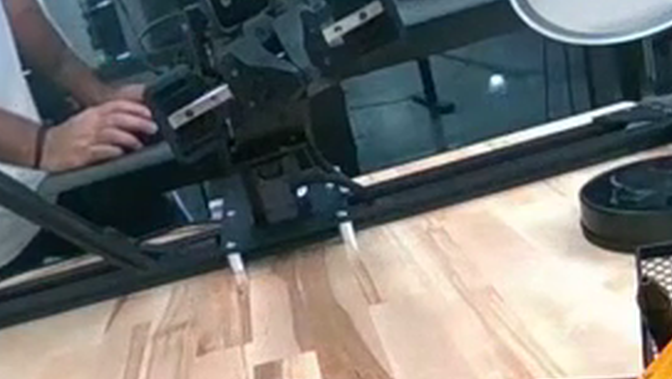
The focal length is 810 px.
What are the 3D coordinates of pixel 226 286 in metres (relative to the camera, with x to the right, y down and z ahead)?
(-0.096, 0.084, 0.691)

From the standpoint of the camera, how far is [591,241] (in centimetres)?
60.1

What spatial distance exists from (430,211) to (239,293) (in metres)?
0.19

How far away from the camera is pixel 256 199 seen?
29.06 inches

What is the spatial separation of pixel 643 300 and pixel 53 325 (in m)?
0.54

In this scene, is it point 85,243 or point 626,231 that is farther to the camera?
point 85,243

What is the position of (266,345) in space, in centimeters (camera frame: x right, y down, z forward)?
(-5.0, 11.0, 55.8)

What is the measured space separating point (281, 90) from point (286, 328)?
170 millimetres

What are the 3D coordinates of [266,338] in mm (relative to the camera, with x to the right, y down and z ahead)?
(-51, 107, 571)

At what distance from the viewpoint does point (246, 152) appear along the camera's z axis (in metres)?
0.74

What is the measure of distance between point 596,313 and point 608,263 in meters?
0.07

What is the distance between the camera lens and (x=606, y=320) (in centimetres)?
48.7

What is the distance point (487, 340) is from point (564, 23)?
186mm

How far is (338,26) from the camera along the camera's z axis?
0.61 metres

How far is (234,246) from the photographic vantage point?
0.73 metres

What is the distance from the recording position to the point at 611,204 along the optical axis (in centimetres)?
58.5

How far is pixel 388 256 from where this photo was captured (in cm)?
67.1

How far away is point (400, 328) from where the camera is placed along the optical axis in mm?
541

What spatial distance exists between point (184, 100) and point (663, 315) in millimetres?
377
